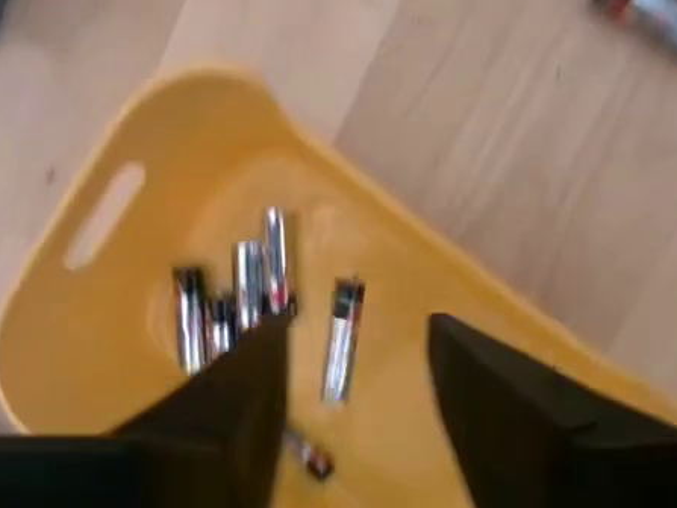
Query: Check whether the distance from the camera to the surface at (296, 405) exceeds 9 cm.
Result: Yes
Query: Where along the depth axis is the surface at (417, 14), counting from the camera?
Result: Approximately 20.6 cm
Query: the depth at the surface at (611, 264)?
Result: Approximately 20.4 cm
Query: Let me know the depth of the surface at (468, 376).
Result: Approximately 8.4 cm
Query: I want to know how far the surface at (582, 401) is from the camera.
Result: Approximately 6.9 cm
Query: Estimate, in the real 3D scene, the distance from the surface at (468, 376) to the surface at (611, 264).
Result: Approximately 15.0 cm
